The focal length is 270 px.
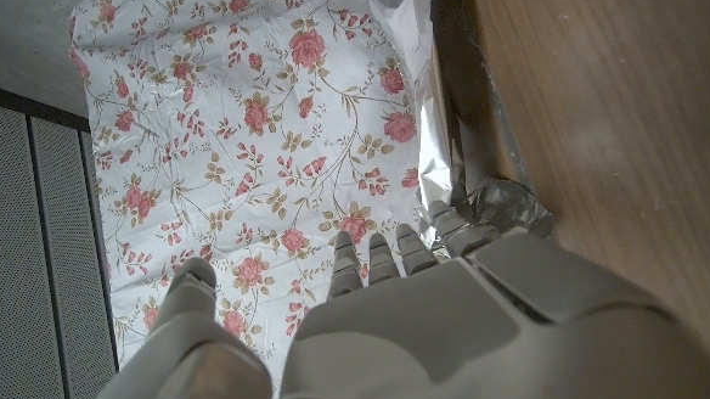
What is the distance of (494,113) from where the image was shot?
274 mm

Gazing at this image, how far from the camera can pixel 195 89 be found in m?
0.652

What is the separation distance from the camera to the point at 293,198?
0.583m

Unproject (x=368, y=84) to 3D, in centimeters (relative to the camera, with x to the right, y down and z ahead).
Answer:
(2.7, -21.7, 57.2)

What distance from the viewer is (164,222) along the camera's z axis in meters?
0.634

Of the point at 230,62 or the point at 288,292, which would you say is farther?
the point at 230,62

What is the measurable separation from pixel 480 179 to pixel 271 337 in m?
0.477

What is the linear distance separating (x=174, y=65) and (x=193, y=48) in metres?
0.064

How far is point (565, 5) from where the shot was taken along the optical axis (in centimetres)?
15.6

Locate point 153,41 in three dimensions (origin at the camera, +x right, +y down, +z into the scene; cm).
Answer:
(-54.1, -38.7, 71.0)

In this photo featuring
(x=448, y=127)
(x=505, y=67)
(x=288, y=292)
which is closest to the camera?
(x=505, y=67)

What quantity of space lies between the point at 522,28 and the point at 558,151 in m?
0.081

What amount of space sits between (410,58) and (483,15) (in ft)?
0.453

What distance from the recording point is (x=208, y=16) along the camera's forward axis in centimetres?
70.8

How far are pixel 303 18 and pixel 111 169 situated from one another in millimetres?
624

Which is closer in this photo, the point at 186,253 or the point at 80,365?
the point at 186,253

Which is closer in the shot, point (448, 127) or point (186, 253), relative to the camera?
point (448, 127)

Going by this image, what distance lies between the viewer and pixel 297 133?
0.608 meters

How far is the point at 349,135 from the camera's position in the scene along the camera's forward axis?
573mm

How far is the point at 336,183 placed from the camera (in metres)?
0.564

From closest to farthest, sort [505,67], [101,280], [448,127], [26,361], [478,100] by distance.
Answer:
1. [505,67]
2. [448,127]
3. [478,100]
4. [26,361]
5. [101,280]

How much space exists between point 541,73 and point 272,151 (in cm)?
52.7

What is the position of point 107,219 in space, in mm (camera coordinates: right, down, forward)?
(-655, 49, 674)
